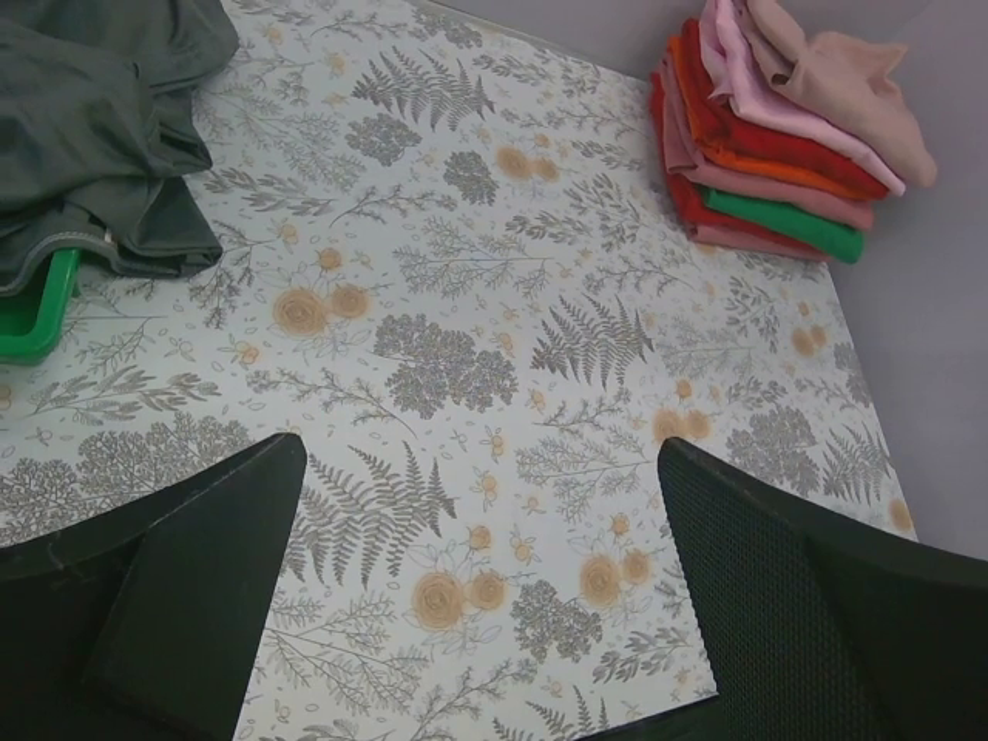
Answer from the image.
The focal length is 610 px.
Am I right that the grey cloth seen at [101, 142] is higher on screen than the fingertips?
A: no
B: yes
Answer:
B
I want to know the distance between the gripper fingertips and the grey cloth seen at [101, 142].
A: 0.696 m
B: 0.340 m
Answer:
B
